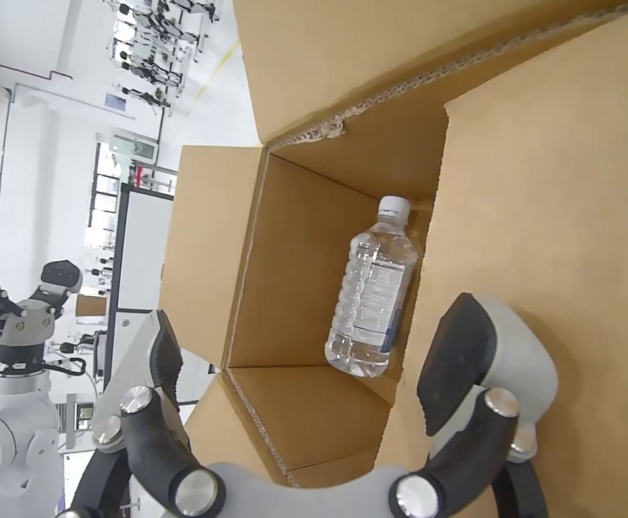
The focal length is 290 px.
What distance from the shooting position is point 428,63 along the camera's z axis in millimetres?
137

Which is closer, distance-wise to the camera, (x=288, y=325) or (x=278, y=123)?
(x=278, y=123)

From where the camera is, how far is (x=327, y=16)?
0.176 metres

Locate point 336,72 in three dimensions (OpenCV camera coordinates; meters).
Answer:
(0.013, -0.109, 0.181)

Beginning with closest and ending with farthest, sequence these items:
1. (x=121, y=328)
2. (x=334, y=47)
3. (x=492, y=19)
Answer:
1. (x=492, y=19)
2. (x=334, y=47)
3. (x=121, y=328)

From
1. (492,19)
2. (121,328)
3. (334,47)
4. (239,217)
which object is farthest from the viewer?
(121,328)

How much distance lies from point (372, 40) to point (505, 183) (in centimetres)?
10.1

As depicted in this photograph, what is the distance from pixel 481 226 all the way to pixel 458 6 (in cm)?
9.0

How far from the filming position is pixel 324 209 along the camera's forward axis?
33.4cm

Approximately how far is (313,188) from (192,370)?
925mm

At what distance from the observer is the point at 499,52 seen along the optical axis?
119mm

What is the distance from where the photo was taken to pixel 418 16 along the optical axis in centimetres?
13.3

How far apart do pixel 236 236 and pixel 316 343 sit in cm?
16.4

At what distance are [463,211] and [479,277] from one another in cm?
3.1

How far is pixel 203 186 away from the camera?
345 mm

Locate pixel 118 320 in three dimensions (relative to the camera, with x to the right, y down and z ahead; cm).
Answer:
(-55.2, 18.4, 81.0)

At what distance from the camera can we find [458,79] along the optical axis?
13.9cm

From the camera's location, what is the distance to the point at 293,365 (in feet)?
1.152

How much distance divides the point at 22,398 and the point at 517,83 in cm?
56.1

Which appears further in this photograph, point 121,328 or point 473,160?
point 121,328

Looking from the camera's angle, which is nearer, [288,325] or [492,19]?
[492,19]

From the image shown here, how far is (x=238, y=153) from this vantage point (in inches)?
12.14

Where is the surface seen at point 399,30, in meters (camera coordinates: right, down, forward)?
(0.040, -0.107, 0.143)
